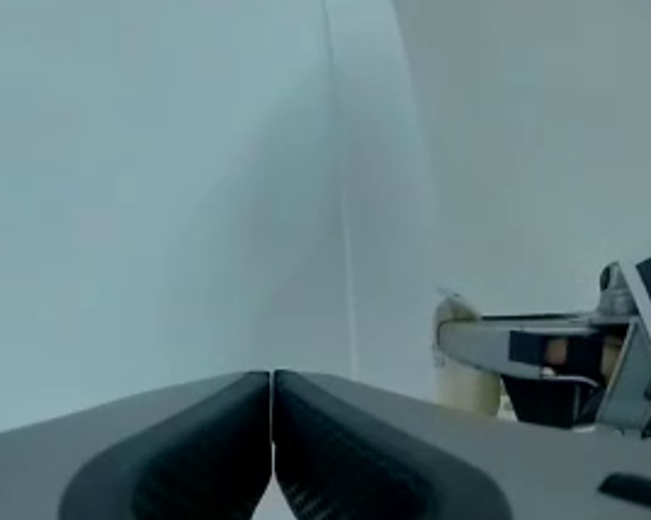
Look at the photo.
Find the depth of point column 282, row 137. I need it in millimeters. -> Approx. 412 mm.
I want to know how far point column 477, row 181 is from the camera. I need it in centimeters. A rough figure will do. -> Approx. 62 cm.
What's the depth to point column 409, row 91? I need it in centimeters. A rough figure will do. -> Approx. 43 cm.
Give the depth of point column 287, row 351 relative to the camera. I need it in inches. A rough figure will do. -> Approx. 15 in.
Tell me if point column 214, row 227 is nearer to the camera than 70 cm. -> Yes.
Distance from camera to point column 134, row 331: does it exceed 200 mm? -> Yes.
